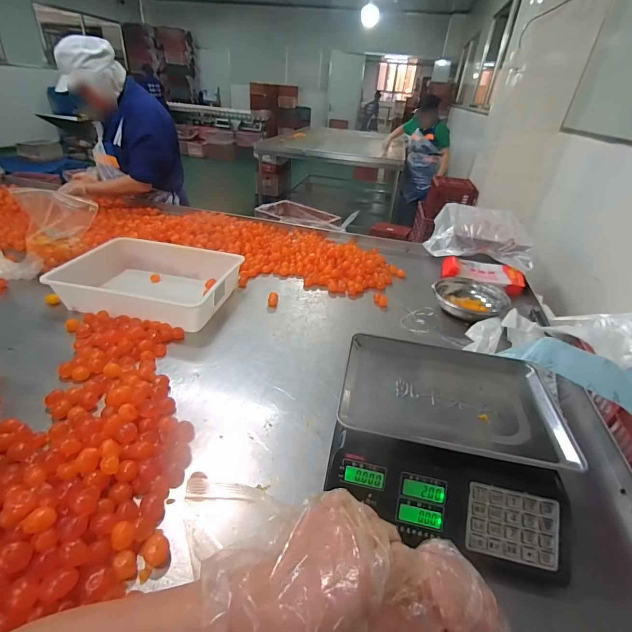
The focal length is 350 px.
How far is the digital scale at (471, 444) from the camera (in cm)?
58.2
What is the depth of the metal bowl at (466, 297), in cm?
108.5
